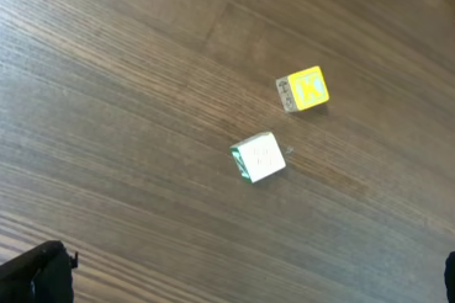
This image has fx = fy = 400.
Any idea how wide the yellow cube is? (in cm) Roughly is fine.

4

